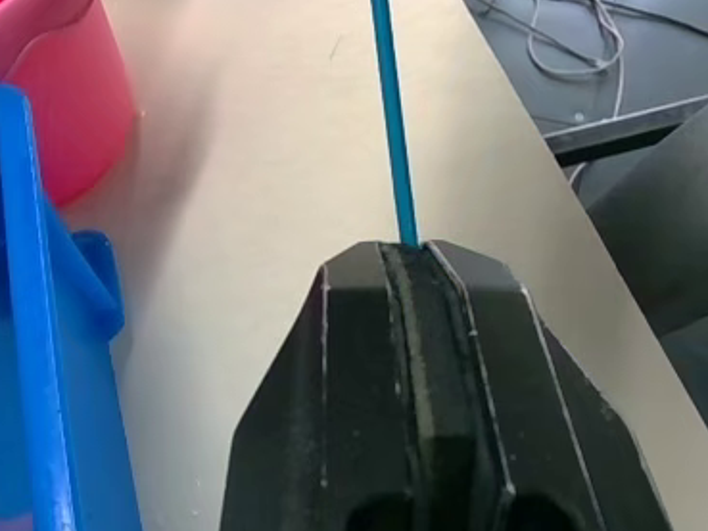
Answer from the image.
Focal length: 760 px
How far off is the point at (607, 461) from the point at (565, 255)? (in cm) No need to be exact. 24 centimetres
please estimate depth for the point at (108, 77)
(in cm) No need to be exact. 30 centimetres
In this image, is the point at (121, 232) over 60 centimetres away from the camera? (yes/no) No
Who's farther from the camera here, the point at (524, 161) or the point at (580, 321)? The point at (524, 161)
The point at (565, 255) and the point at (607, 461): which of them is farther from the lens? The point at (565, 255)
